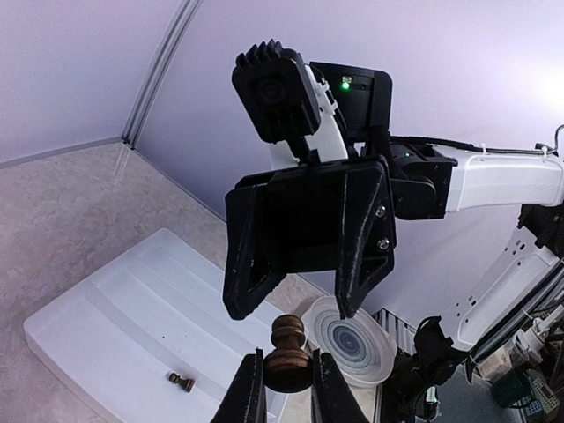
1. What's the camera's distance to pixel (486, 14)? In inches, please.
Approx. 16.8 inches
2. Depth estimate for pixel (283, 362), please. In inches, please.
Approx. 3.2 inches
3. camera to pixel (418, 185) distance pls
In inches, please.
Approx. 9.3 inches
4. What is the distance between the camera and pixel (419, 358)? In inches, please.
Approx. 16.8 inches
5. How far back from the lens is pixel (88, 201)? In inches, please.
Approx. 17.2 inches
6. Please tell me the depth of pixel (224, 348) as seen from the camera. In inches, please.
Approx. 14.6 inches
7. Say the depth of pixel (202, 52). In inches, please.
Approx. 23.9 inches
